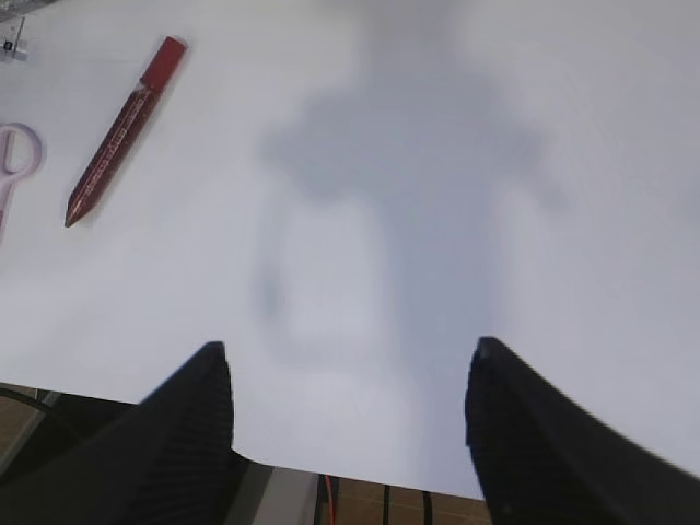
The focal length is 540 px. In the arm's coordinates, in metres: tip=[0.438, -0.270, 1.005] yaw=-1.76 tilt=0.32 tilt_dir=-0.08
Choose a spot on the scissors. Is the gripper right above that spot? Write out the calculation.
Scissors: pixel (11, 131)
Where the gripper would land: (354, 245)
Offset right in the picture ≈ -0.210 m
Offset up in the picture ≈ 0.072 m
Picture right, in the arm's axes = (cos(yaw), sin(yaw)) = (cos(-1.76), sin(-1.76)) = (-0.188, -0.982)
Picture up, in the arm's axes = (-sin(yaw), cos(yaw)) = (0.982, -0.188)
Move = offset right · picture right + offset up · picture up = -0.210 · (-0.188, -0.982) + 0.072 · (0.982, -0.188) = (0.110, 0.193) m
Goal = tip + move = (0.438, -0.270) + (0.110, 0.193) = (0.548, -0.077) m
Length of the move = √(0.110² + 0.193²) = 0.222 m
Lined up (within 0.02 m)? 0.222 ≥ 0.02, so no
